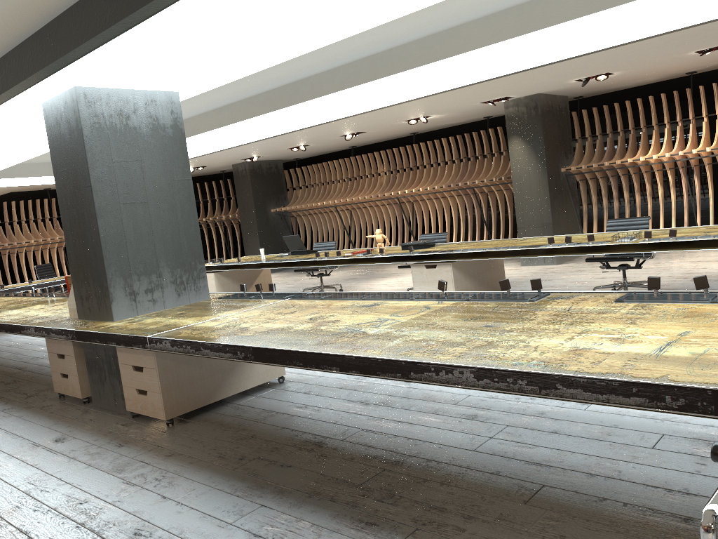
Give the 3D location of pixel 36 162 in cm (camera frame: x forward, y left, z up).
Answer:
(1029, 533, 159)

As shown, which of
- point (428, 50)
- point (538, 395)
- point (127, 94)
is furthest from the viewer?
point (428, 50)

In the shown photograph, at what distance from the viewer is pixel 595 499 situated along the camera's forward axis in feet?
8.81

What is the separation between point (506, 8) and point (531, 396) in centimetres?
373

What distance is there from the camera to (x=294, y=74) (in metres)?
6.24

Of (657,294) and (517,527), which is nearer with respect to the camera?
(517,527)

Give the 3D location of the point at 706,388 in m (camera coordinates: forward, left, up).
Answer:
(1.76, -0.98, -0.37)

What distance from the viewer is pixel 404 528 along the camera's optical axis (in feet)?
8.71

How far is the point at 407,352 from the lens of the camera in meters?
2.64

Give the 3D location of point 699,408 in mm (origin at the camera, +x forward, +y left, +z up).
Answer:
(1780, -975, -429)

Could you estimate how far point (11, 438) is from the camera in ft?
15.2

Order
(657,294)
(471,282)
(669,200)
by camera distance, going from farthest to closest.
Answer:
(669,200), (471,282), (657,294)

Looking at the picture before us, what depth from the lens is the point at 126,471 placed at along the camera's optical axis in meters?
3.69

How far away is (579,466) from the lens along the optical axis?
301 cm

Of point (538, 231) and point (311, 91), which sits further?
point (538, 231)

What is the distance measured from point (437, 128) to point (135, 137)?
9.07 metres

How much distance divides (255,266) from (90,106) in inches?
194

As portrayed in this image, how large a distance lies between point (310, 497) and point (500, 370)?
1.36 m

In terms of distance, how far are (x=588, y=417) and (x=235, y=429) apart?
7.37 feet

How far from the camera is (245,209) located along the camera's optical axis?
15.3 meters

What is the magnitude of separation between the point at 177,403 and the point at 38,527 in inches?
55.2

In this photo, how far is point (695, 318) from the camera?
8.43ft

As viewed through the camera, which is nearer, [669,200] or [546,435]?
[546,435]
